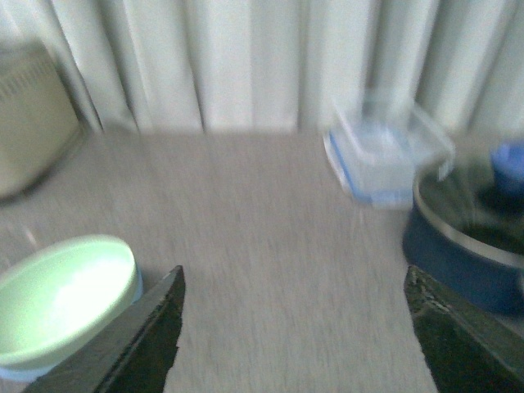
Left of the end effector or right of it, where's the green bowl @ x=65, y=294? left
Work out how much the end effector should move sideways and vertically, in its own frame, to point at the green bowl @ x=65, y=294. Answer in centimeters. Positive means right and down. [-21, 18]
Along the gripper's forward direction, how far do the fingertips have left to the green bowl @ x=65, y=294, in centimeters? 16
